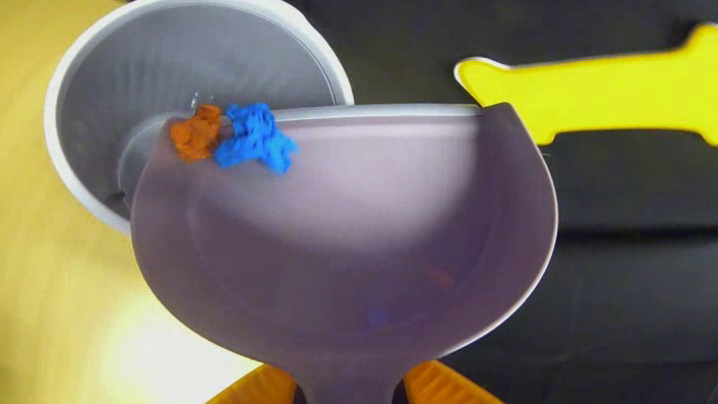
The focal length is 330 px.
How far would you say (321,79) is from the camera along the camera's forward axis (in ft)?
0.857

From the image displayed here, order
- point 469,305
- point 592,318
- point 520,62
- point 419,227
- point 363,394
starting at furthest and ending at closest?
1. point 592,318
2. point 520,62
3. point 419,227
4. point 469,305
5. point 363,394

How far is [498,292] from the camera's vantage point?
5.47 inches

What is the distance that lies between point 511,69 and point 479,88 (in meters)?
0.046

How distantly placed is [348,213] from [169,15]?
0.228 meters

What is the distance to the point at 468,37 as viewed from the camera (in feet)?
0.768

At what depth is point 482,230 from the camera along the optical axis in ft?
0.581

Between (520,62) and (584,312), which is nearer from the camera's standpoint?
(520,62)

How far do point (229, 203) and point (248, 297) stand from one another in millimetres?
64

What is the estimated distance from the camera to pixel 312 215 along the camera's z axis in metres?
0.184

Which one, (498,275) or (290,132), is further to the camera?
(290,132)

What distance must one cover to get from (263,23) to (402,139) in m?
0.175

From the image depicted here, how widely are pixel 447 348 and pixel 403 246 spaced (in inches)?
2.96

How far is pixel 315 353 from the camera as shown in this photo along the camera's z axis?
0.411 ft

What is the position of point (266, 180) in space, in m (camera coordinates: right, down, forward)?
(-0.055, -0.015, 0.188)

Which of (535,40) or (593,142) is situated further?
(593,142)

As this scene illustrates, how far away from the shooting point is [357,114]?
0.192m

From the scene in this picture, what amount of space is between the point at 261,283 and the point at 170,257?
0.171 feet

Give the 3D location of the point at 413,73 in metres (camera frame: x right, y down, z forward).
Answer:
(0.057, -0.150, 0.311)

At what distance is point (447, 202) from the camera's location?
7.28 inches

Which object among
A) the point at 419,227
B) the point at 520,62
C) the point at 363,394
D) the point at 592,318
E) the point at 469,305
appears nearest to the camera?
the point at 363,394

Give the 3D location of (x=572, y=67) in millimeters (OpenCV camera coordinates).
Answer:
(181, -129, 210)

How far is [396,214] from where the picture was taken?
0.184 metres
